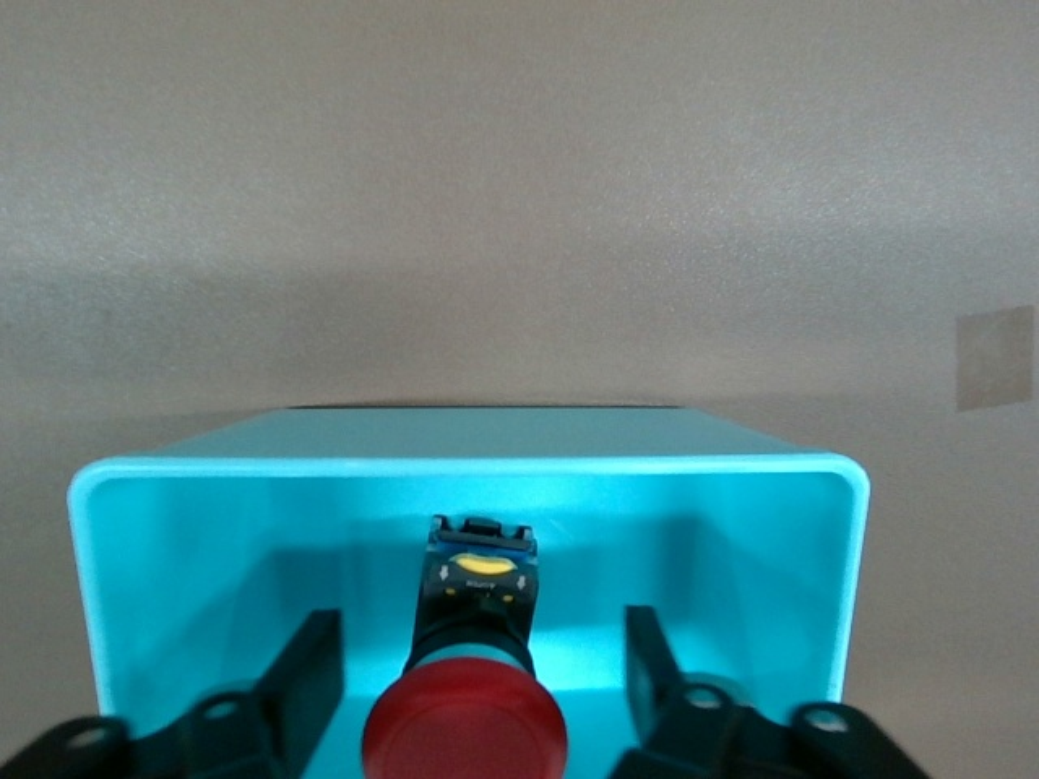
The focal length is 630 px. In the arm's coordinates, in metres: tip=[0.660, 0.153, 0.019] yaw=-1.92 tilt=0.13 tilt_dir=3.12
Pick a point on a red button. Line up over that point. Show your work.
Red button: pixel (468, 740)
Spot straight below the gripper: (486, 584)
Gap right in the image: about -0.002 m
Gap up in the image: about 0.014 m (measured parallel to the ground, though from here the point appears below the landing spot)
Image right, in the arm's axes = (cos(yaw), sin(yaw)) = (cos(-1.92), sin(-1.92)) = (-0.342, -0.940)
Image up, in the arm's axes = (-sin(yaw), cos(yaw)) = (0.940, -0.342)
Move = gap right * image right + gap up * image up = -0.002 * (-0.342, -0.940) + 0.014 * (0.940, -0.342) = (0.014, -0.003) m
Goal = tip + move = (0.660, 0.153) + (0.014, -0.003) = (0.674, 0.150) m
Distance to move = sqrt(0.014^2 + (-0.003)^2) = 0.014 m
Lined up before the move (within 0.02 m)? 0.014 < 0.02, so yes
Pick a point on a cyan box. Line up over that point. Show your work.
Cyan box: pixel (471, 468)
Spot straight below the gripper: (486, 584)
Gap right in the image: about 0.001 m
Gap up in the image: about 0.060 m
Image right, in the arm's axes = (cos(yaw), sin(yaw)) = (cos(-1.92), sin(-1.92)) = (-0.342, -0.940)
Image up, in the arm's axes = (-sin(yaw), cos(yaw)) = (0.940, -0.342)
Move = gap right * image right + gap up * image up = 0.001 * (-0.342, -0.940) + 0.060 * (0.940, -0.342) = (0.056, -0.021) m
Goal = tip + move = (0.660, 0.153) + (0.056, -0.021) = (0.716, 0.132) m
Distance to move = sqrt(0.056^2 + (-0.021)^2) = 0.060 m
Lined up before the move (within 0.02 m)? 0.060 >= 0.02, so no
